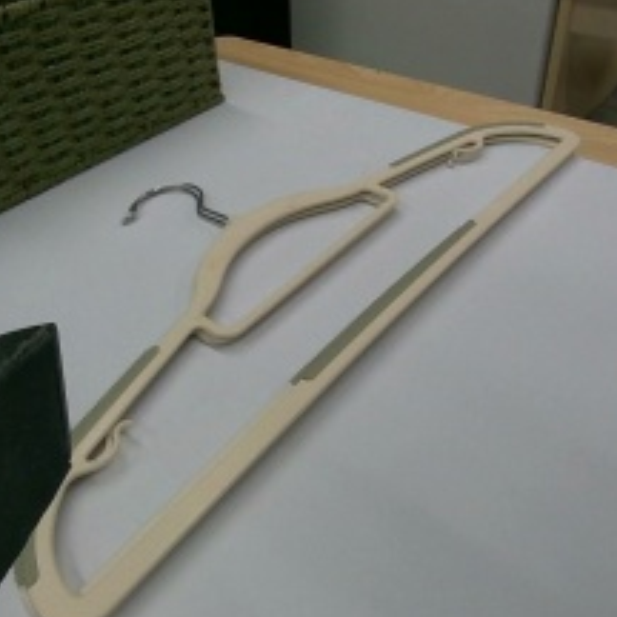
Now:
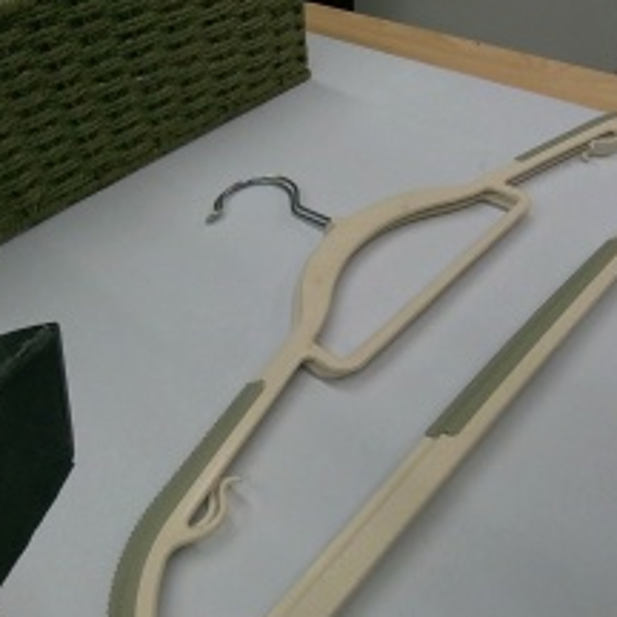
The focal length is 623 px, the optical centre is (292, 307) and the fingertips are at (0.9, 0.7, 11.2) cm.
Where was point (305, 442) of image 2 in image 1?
[191, 394]
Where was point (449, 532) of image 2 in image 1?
[301, 455]
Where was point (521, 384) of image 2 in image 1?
[372, 340]
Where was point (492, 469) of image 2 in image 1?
[341, 406]
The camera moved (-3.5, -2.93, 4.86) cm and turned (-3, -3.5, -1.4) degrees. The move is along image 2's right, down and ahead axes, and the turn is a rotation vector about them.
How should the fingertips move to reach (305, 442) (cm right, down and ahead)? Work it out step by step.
Same point in image 1: (191, 394)
Lens distortion: small
Without the rotation = (191, 394) rotated by (3, 3.5, 1.4) degrees = (229, 358)
Parallax in y = 358 - 442 = -84 px
Pixels from centre = 358 - 307 = 51 px
Depth = (focal length * move down - pixels from centre * move ahead) / parallax = (623 * (-2.93) - 51 * 4.86) / (-84) = (-1825.39 - 247.86) / (-84) = -2073.25 / (-84) = 24.7 cm
Right of the camera = (x - centre x) * depth / focal length = (305 - 292) * 24.7 / 623 = 0.5 cm
Down from the camera = (y - centre y) * depth / focal length = (442 - 307) * 24.7 / 623 = 5.4 cm
Offset = (right, down, depth) - fingertips = (0.5, 5.4, 24.7) - (0.9, 0.7, 11.2) = (-0.4, 4.7, 13.5) cm
Between the fingers? no
